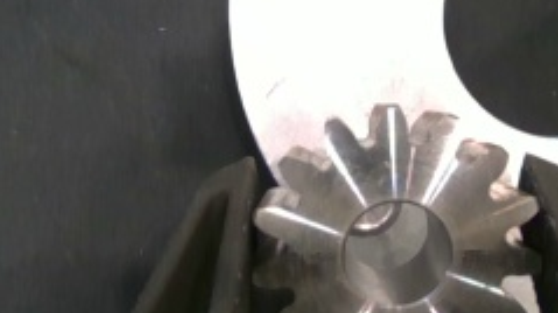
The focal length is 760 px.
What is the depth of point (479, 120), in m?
0.15
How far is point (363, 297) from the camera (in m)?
0.11
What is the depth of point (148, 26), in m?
0.16
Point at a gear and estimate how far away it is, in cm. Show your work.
Pixel: (393, 216)
Edge pixels: (274, 248), (524, 248)
Size in the image = 524 − 274 = 250 px
True size ≈ 3.6 cm
Depth = focal length × true size ÷ size in the image = 760 × 3.6 ÷ 250 = 10.9 cm
